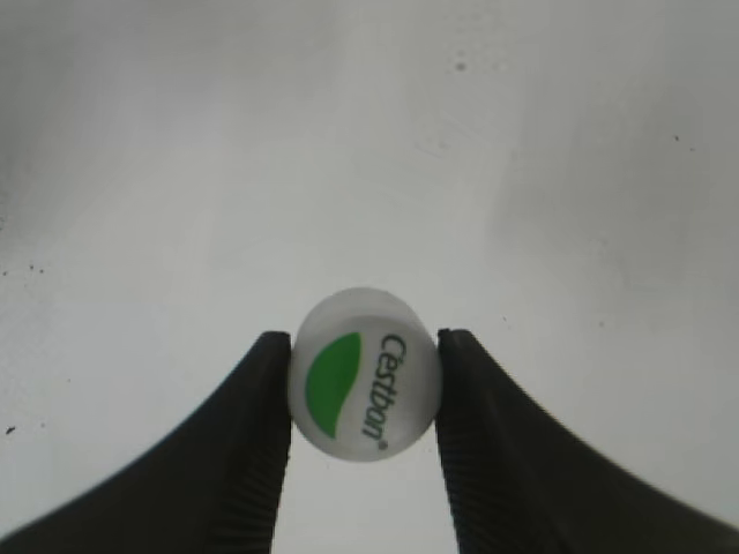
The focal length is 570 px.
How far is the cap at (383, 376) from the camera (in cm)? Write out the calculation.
True size ≈ 2.9 cm
Opposite edges: (289, 366), (440, 383)
Size in the image = √((440 - 289)² + (383 - 366)²) = 152 px
Distance = focal length · true size / size in the image = 570 · 2.9 / 152 = 10.9 cm
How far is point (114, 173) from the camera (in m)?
0.167
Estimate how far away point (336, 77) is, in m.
0.155
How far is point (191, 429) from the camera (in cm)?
8.1
